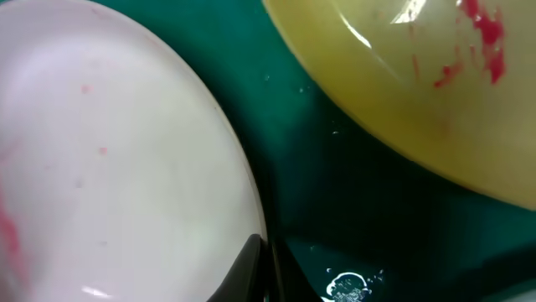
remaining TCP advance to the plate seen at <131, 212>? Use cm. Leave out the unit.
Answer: 3.1
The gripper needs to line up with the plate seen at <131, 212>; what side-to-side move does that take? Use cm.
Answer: 6.3 left
